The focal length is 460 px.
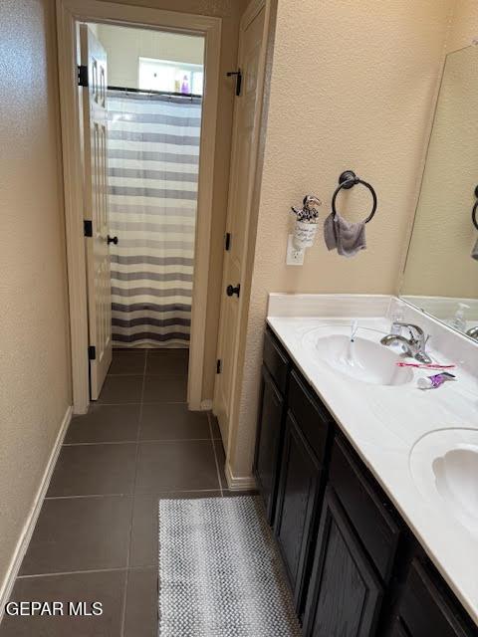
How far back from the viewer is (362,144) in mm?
1779

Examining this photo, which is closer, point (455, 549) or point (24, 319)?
point (455, 549)

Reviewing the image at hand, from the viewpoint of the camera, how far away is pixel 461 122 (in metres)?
1.67

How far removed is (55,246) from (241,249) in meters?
0.94

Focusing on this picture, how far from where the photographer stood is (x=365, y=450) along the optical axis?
105 centimetres

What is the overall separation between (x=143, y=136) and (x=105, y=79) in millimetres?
471

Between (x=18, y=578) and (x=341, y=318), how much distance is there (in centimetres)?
161

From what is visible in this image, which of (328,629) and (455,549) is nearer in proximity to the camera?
(455,549)

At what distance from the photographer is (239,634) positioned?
154 cm

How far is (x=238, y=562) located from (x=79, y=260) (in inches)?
67.0

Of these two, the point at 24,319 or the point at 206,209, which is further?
the point at 206,209

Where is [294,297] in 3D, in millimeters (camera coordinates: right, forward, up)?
(232, 1917, 90)

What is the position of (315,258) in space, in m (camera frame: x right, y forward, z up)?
(0.32, 1.91, 0.25)

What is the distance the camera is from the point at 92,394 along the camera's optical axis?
286 cm

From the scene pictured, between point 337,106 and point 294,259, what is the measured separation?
594mm

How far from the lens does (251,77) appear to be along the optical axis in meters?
2.03

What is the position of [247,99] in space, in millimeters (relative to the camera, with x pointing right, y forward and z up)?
(39, 2092, 1004)

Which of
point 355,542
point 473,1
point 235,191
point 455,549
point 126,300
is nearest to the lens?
point 455,549

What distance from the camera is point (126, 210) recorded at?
131 inches

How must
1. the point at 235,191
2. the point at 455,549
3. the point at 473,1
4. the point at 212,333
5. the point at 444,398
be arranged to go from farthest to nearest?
the point at 212,333 → the point at 235,191 → the point at 473,1 → the point at 444,398 → the point at 455,549

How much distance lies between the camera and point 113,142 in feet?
10.4

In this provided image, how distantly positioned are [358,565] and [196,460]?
146cm

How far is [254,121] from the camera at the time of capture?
1.87m
